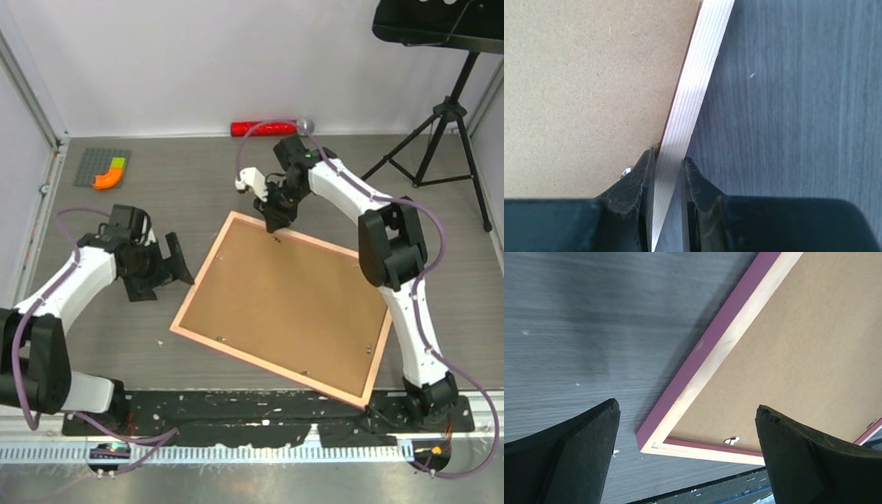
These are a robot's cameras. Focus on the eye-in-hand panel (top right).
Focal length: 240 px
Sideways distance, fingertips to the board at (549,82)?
About 0.076 meters left.
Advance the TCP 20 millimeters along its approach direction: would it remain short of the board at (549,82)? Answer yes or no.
Yes
